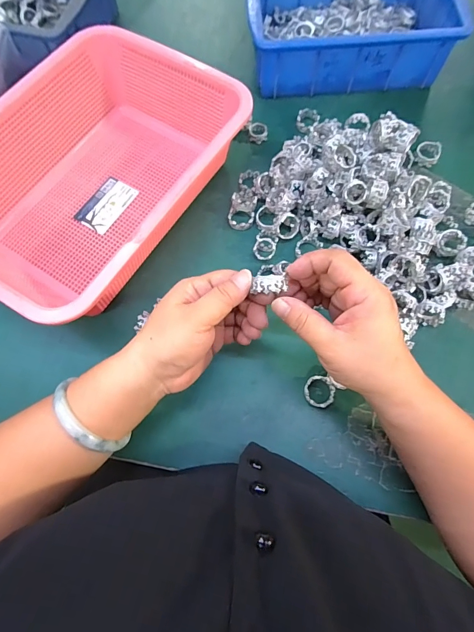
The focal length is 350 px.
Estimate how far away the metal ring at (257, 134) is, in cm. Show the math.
Edges: (257, 122), (257, 144)
True span ~ 2.7 cm
Span in the image = 144 - 122 = 22 px
Depth = focal length * true span / span in the image = 350 * 2.7 / 22 = 43.0 cm
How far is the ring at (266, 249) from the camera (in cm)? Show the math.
Edges: (266, 235), (261, 260)
True span ~ 2.7 cm
Span in the image = sqrt((266 - 261)**2 + (260 - 235)**2) = 25 px
Depth = focal length * true span / span in the image = 350 * 2.7 / 25 = 37.8 cm
